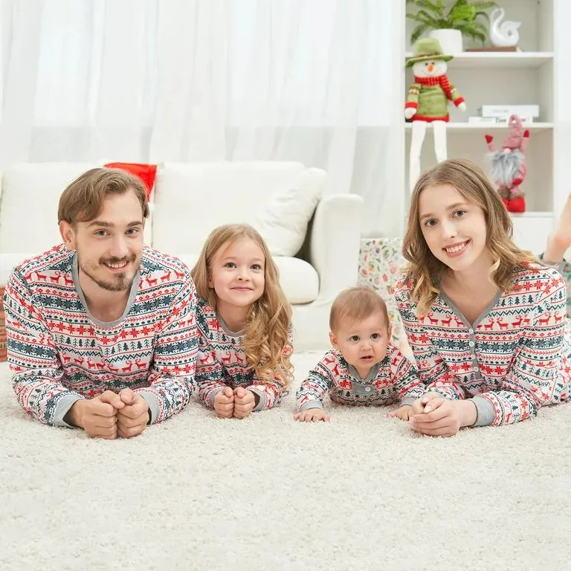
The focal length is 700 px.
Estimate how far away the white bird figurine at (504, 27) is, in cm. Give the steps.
Edges: (501, 7), (501, 47)
True size ≈ 22.0 cm
Apparent size = 47 − 7 = 40 px
Depth = focal length × true size / apparent size = 700 × 22.0 / 40 = 385.0 cm
